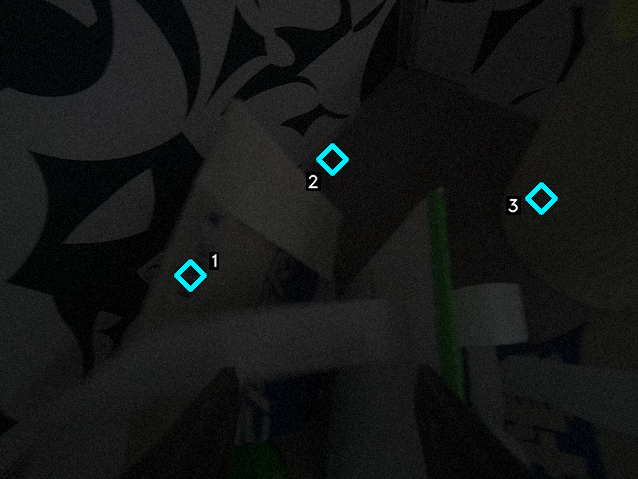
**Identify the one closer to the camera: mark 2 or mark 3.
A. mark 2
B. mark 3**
B. mark 3

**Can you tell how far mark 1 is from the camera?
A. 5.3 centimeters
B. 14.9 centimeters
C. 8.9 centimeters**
B. 14.9 centimeters

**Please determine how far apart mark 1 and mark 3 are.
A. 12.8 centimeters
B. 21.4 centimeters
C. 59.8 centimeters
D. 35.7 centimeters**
D. 35.7 centimeters

